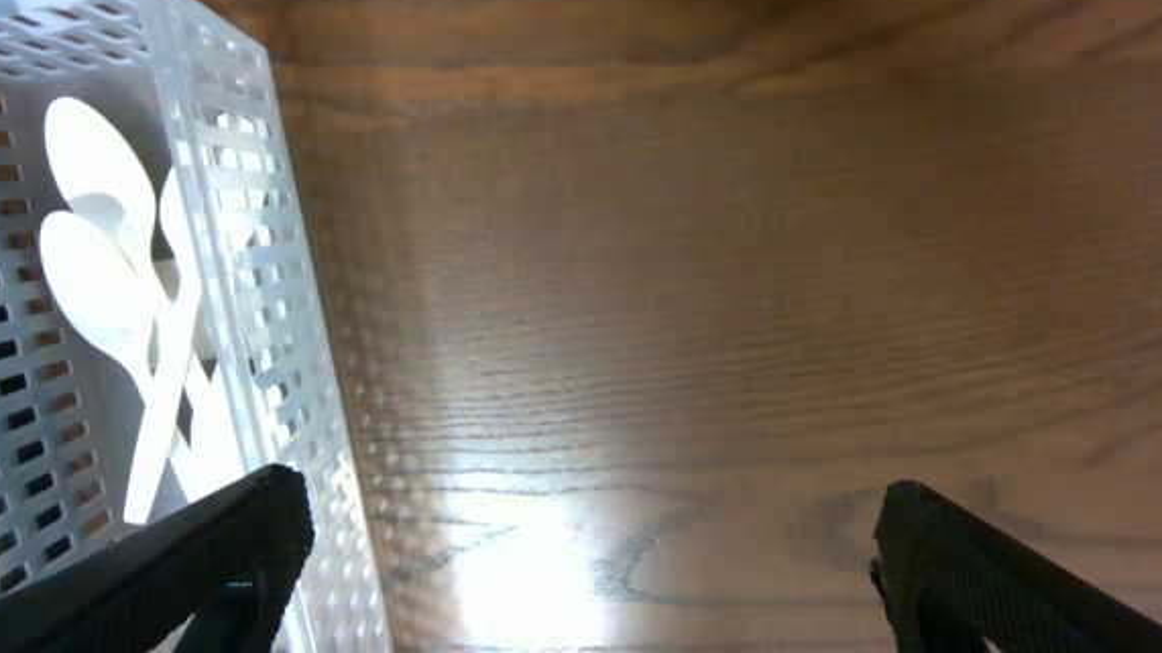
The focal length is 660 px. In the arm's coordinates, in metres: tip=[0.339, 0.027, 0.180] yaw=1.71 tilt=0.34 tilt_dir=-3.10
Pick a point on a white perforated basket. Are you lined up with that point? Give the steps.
White perforated basket: at (72, 23)
Spot straight below the gripper: (575, 323)
Gap right in the picture ≈ -0.168 m
Gap up in the picture ≈ 0.108 m
Picture right, in the arm's axes = (cos(yaw), sin(yaw)) = (cos(1.71), sin(1.71)) = (-0.139, 0.990)
Picture up, in the arm's axes = (-sin(yaw), cos(yaw)) = (-0.990, -0.139)
Move = gap right × picture right + gap up × picture up = -0.168 × (-0.139, 0.990) + 0.108 × (-0.990, -0.139) = (-0.084, -0.181) m
Goal = tip + move = (0.339, 0.027) + (-0.084, -0.181) = (0.255, -0.154) m
Distance to move = √((-0.084)² + (-0.181)²) = 0.200 m
Lined up (within 0.02 m)? 0.200 ≥ 0.02, so no
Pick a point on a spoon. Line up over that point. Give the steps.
Spoon: at (86, 265)
Spot straight below the gripper: (575, 323)
Gap right in the picture ≈ -0.198 m
Gap up in the picture ≈ 0.025 m
Picture right, in the arm's axes = (cos(yaw), sin(yaw)) = (cos(1.71), sin(1.71)) = (-0.139, 0.990)
Picture up, in the arm's axes = (-sin(yaw), cos(yaw)) = (-0.990, -0.139)
Move = gap right × picture right + gap up × picture up = -0.198 × (-0.139, 0.990) + 0.025 × (-0.990, -0.139) = (0.003, -0.199) m
Goal = tip + move = (0.339, 0.027) + (0.003, -0.199) = (0.342, -0.172) m
Distance to move = √(0.003² + (-0.199)²) = 0.199 m
Lined up before moving (within 0.02 m)? 0.199 ≥ 0.02, so no
